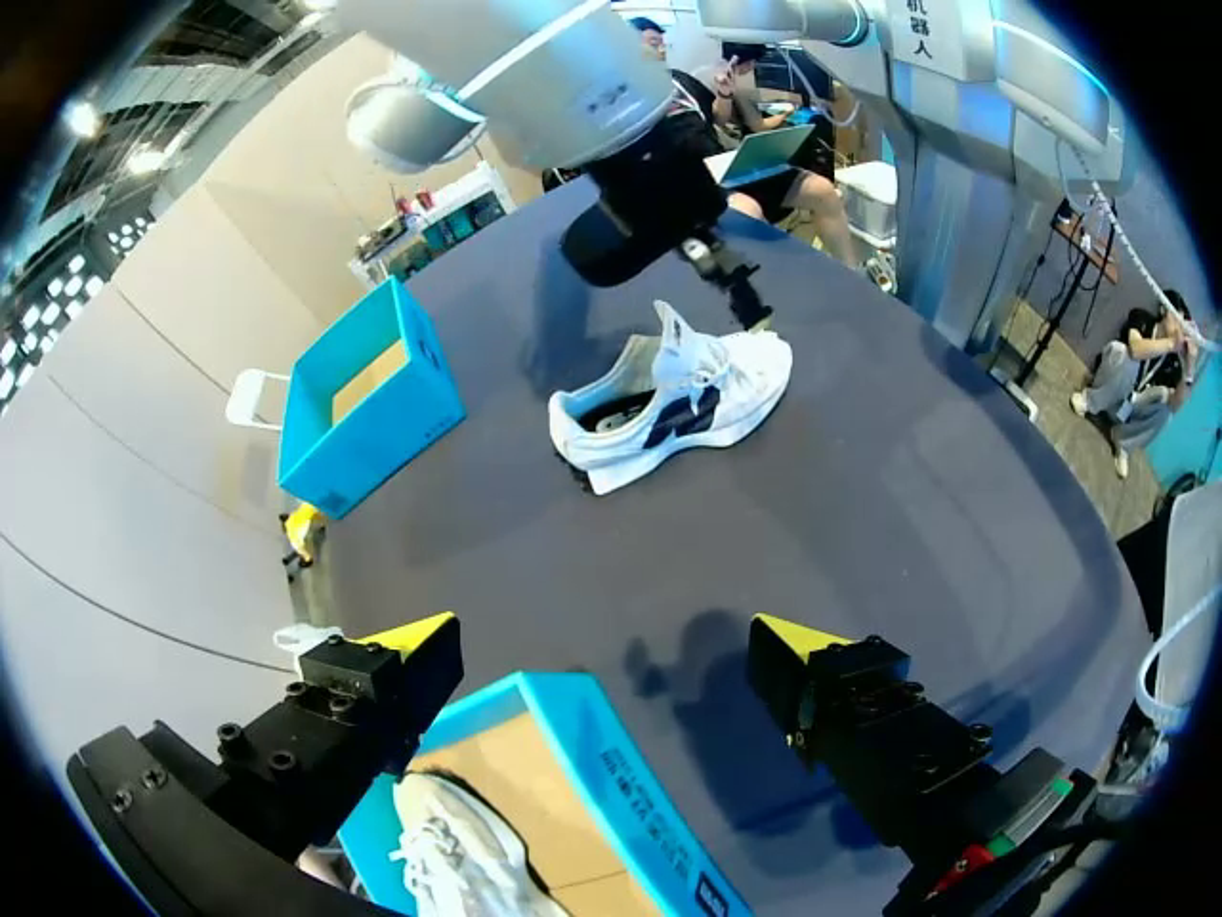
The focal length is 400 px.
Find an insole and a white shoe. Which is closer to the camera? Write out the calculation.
Insole: at (613, 411), depth ≈ 44.9 cm
White shoe: at (680, 390), depth ≈ 38.5 cm
Compare the depths: 38.5 < 44.9
Closer: white shoe
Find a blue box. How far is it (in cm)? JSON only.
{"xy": [333, 463], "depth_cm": 50.2}
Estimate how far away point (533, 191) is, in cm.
200.6
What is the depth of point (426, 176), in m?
1.709
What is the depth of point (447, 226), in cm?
152.8
